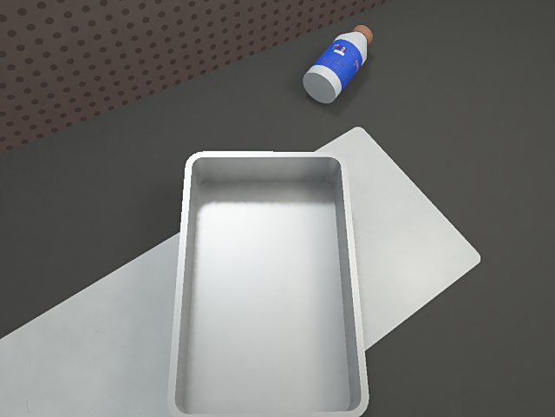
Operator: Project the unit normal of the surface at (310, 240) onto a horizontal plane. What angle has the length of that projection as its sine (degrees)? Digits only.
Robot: 0
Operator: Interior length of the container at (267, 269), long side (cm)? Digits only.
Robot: 26
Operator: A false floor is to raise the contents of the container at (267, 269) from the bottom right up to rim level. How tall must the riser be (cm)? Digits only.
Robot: 6
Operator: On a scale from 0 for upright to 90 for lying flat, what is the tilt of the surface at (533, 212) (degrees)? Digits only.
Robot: 90
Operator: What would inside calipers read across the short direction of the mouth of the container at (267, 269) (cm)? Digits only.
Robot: 17
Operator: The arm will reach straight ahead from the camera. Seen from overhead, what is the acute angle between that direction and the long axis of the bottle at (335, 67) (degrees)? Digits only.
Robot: 31
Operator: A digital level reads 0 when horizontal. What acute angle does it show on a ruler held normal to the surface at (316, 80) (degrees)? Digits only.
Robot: 0
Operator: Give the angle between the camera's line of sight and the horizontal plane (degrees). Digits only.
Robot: 64
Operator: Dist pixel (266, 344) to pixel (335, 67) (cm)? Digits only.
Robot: 35
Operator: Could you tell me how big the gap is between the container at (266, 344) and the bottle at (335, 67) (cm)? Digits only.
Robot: 11
